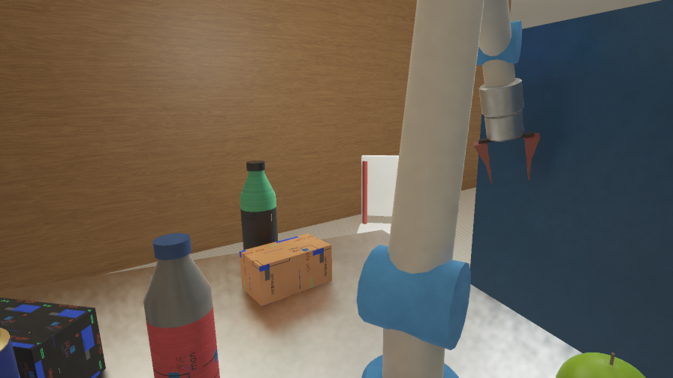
What distance is the spot at (54, 193) from the camera at?
=> 236.0cm
please estimate depth for the bottle at (179, 313)
=> 31.6cm
Given the spot at (437, 7) and the box at (285, 268), return the one farther from the camera.
=> The box at (285, 268)
what depth is the spot at (547, 208) at
=> 76.3cm
i need the depth for the spot at (76, 215)
=> 244.7cm
Depth of the spot at (253, 272) from the viewer?
=> 54.1cm
